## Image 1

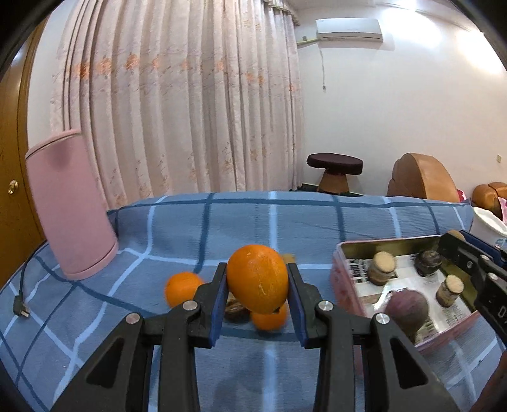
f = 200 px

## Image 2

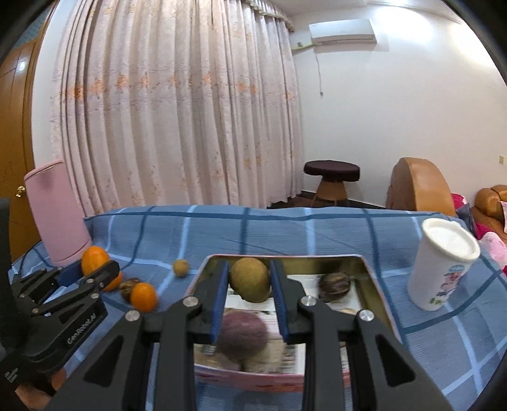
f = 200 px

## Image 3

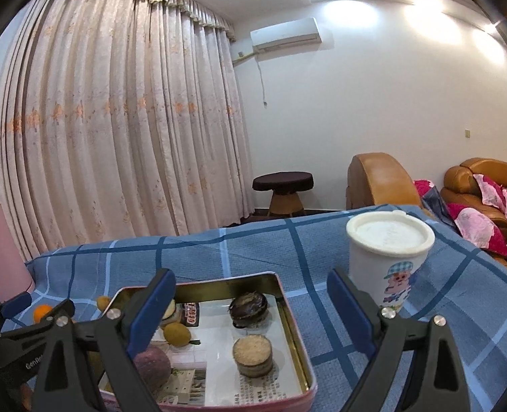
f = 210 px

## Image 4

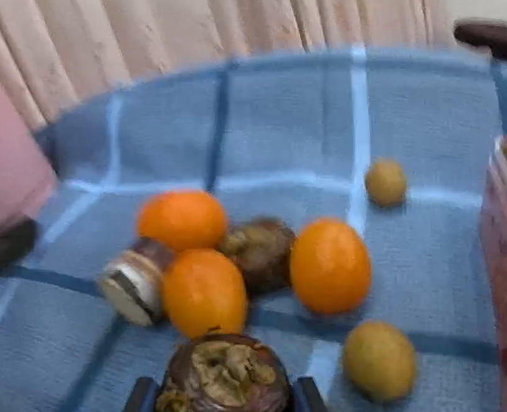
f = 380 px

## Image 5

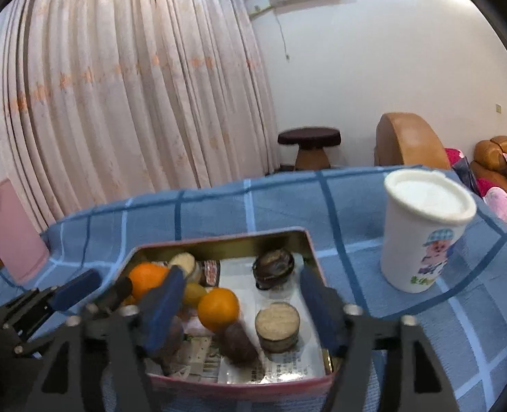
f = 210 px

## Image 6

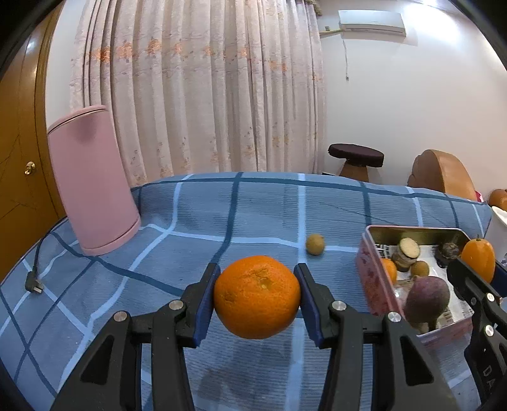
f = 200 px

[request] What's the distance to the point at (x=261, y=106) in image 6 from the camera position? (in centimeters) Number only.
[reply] 126.1
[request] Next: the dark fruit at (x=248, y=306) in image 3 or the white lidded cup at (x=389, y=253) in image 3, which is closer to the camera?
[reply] white lidded cup
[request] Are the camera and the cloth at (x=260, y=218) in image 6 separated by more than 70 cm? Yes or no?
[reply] No.
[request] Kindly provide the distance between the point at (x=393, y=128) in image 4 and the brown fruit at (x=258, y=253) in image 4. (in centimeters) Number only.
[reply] 13.7
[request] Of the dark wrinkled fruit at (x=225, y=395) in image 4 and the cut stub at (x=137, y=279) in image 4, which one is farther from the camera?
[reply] cut stub
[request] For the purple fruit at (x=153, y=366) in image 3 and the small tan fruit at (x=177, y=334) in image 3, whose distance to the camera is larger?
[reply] small tan fruit
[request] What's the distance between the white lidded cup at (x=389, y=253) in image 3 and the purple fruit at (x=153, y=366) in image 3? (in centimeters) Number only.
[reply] 21.2
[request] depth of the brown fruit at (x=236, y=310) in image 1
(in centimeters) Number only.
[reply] 17.4
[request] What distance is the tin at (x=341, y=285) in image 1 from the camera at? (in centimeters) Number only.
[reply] 18.2
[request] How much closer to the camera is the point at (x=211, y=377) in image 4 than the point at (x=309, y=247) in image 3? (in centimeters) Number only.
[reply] 17.7
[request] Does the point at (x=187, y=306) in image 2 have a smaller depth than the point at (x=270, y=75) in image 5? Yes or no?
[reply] Yes.
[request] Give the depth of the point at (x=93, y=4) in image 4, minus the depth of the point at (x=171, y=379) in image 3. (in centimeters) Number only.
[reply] 70.0
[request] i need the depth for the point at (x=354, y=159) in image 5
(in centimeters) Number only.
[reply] 221.3
